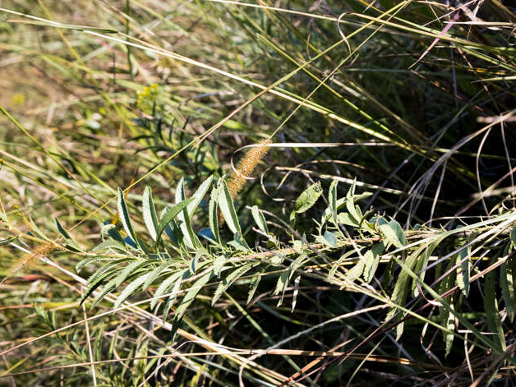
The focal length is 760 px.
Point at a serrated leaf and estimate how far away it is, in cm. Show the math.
Pixel: (149, 214)
Endpoints: (146, 186), (154, 239)
Apparent span = √((154 - 146)² + (239 - 186)²) = 54 px
True span ≈ 4.7 cm
Distance from the camera = focal length · true span / apparent span = 760 · 4.7 / 54 = 66.1 cm
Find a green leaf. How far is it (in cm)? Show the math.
Pixel: (493, 310)
Endpoints: (487, 274), (501, 350)
Apparent span = √((501 - 487)² + (350 - 274)²) = 77 px
True span ≈ 6.4 cm
Distance from the camera = focal length · true span / apparent span = 760 · 6.4 / 77 = 63.2 cm
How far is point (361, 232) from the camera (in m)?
0.65
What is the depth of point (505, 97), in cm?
85.4
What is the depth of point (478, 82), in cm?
84.6
